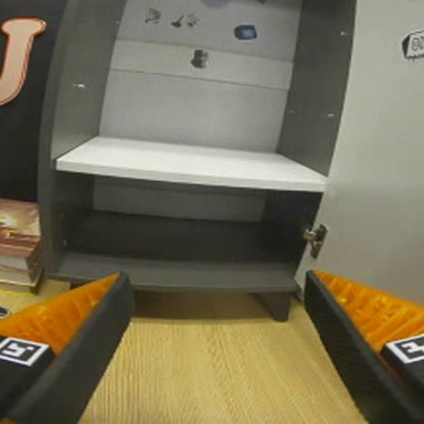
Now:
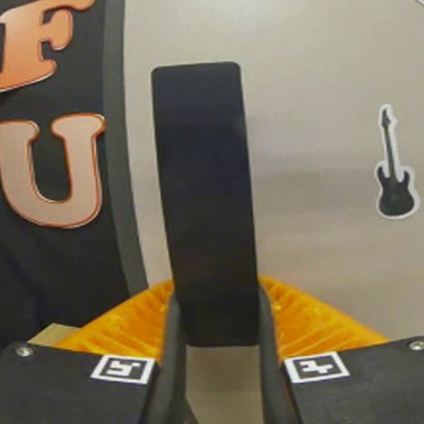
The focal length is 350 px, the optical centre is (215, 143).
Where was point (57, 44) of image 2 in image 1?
out of view
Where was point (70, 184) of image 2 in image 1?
[1, 71]
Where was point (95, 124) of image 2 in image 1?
[37, 26]
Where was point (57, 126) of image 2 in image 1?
[7, 26]
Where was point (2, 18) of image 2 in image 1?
out of view
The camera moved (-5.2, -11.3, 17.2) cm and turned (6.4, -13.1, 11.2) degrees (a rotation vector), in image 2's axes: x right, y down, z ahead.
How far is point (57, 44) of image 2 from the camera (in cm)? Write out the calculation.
Match in image 1: out of view, so can't triangulate
Depth by eye ≈ 77.1 cm
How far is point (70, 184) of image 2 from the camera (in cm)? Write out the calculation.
Match in image 1: (1, 71)
Lens distortion: too large to triangulate
Depth by eye ≈ 75.3 cm
